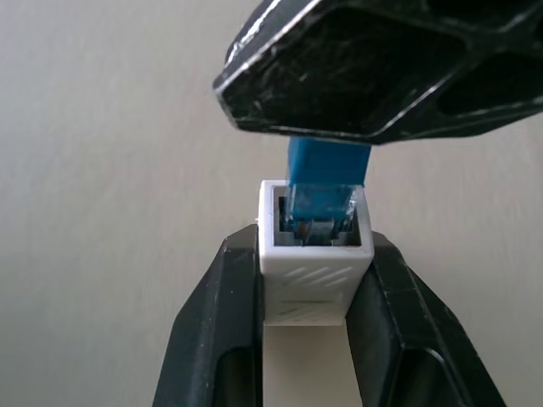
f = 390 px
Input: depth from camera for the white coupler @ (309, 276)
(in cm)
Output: 7.5 cm
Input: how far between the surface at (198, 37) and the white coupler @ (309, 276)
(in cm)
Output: 10.2 cm
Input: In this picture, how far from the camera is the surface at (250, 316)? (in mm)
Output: 62 mm
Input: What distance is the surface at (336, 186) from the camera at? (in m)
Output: 0.071 m
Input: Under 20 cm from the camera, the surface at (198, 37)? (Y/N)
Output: Y
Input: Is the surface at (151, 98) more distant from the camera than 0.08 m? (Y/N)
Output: Y
